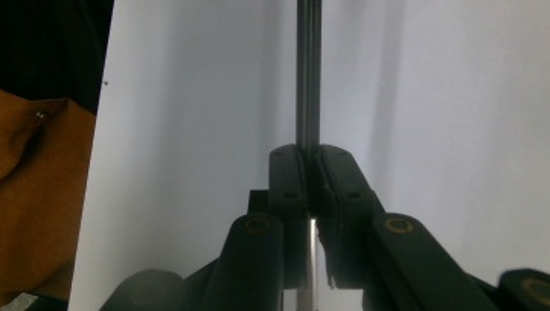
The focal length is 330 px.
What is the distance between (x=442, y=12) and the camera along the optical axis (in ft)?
0.507

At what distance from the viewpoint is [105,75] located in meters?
0.169

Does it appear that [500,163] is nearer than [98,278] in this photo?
Yes

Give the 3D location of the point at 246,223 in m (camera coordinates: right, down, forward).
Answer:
(-0.006, 0.014, 0.071)

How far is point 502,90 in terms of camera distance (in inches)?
6.10

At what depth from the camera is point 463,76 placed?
156mm

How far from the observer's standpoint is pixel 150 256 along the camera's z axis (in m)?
0.175

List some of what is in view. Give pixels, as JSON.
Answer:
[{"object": "thin black ribbed rod", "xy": [306, 61]}]

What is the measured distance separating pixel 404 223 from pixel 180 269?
137 millimetres

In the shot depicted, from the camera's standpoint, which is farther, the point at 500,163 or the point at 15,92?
the point at 15,92

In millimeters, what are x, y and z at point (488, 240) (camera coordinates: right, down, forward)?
(104, 41, 160)

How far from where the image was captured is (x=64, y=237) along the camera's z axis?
24.8cm

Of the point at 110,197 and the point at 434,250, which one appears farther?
the point at 110,197

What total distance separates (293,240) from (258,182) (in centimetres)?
9.2

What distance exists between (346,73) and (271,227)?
11.3cm

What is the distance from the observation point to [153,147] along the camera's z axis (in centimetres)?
17.1

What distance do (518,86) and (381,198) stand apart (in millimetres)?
84

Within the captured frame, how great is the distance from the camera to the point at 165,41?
16.6 centimetres
